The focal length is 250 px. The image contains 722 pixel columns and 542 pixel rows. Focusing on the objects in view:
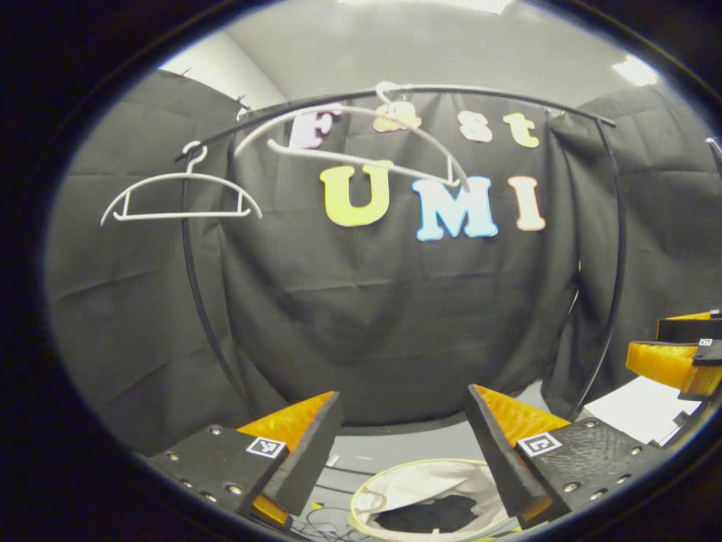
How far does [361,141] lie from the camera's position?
99.1 centimetres

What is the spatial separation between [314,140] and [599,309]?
1.592m

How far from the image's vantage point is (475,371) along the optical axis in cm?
85.1

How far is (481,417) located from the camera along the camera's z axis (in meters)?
0.101

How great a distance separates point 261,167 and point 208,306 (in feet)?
2.569

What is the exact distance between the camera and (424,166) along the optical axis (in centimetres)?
92.8

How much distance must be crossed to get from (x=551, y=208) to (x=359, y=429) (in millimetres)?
1540

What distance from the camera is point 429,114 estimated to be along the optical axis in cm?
92.7

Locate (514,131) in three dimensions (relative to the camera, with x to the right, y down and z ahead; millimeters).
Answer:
(750, -844, 854)

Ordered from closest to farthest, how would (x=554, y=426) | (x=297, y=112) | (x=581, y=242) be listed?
(x=554, y=426) < (x=297, y=112) < (x=581, y=242)

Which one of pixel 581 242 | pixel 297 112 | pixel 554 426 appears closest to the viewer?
pixel 554 426

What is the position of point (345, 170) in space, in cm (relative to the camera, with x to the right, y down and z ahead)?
(-8.1, -49.1, 95.9)

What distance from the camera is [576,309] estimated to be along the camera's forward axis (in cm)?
80.2

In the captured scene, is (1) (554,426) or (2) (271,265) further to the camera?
(2) (271,265)

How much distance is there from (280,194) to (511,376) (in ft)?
4.741

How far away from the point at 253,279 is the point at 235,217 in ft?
1.116

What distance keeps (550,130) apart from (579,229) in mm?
717

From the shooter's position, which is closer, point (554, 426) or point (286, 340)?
point (554, 426)

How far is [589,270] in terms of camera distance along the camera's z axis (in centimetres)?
68.5

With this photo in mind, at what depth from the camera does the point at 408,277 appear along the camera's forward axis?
0.889m

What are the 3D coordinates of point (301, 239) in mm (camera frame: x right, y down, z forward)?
(-248, -143, 958)

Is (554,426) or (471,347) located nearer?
(554,426)

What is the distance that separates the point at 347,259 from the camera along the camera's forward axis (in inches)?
36.63
